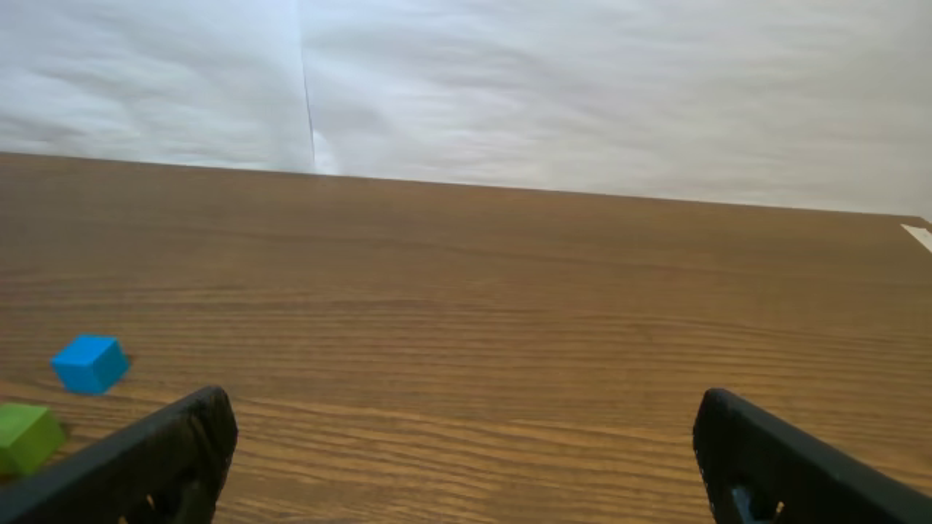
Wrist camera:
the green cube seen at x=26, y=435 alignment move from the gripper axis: left by 24 centimeters, down by 13 centimeters
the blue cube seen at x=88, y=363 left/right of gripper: left
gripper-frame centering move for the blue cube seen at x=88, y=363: left by 24 centimeters, down by 12 centimeters
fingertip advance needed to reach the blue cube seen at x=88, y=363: 16 centimeters
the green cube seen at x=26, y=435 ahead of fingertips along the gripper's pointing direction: 10 centimeters
